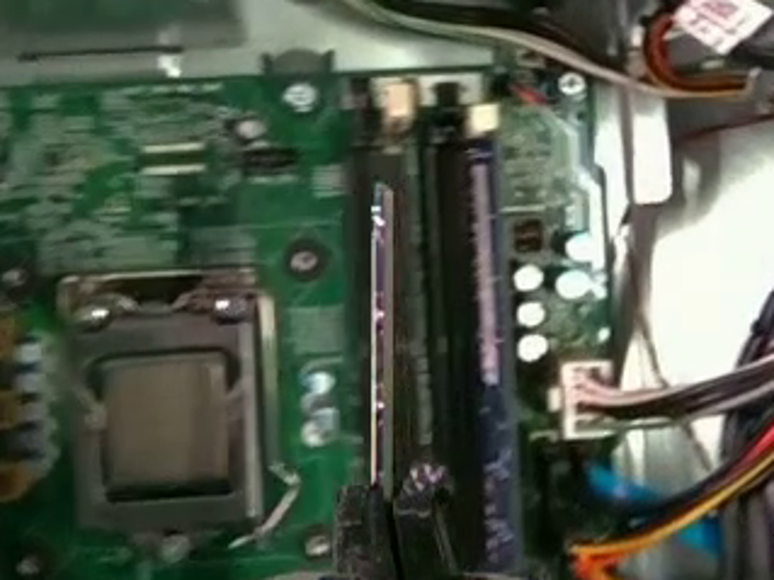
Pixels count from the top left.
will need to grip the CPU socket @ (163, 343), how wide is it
5 centimeters.
